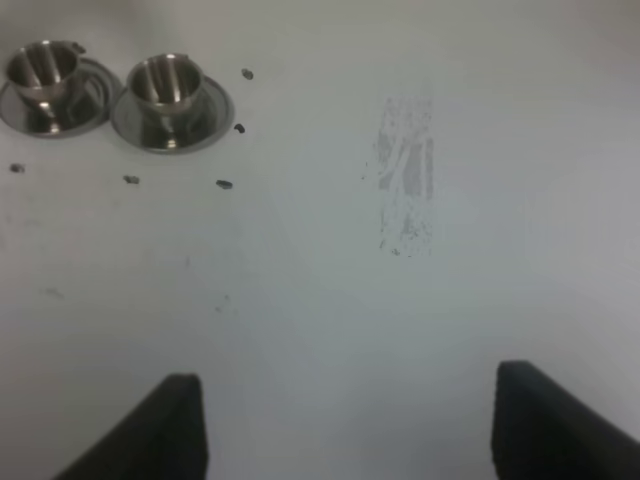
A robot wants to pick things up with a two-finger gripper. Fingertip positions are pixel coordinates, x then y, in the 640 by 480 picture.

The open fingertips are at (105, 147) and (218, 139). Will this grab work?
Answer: No

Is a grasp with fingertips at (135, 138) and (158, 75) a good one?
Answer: Yes

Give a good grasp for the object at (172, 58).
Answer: [[114, 107], [221, 99]]

